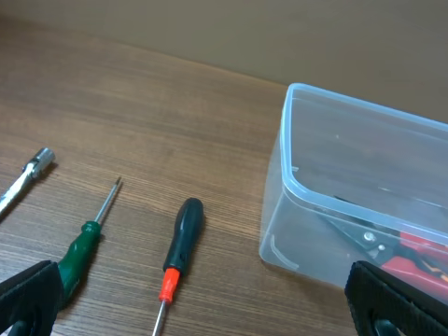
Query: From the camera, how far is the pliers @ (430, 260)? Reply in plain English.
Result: Looking through the camera, the pliers @ (430, 260) is about 21.0 cm away.
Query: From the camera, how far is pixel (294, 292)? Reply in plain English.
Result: Looking through the camera, pixel (294, 292) is about 25.2 cm away.
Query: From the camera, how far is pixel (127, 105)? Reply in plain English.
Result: Looking through the camera, pixel (127, 105) is about 41.3 cm away.
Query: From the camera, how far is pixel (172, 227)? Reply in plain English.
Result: Looking through the camera, pixel (172, 227) is about 27.3 cm away.
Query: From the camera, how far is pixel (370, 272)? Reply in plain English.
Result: Looking through the camera, pixel (370, 272) is about 8.5 cm away.
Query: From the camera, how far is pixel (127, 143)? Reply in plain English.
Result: Looking through the camera, pixel (127, 143) is about 34.9 cm away.
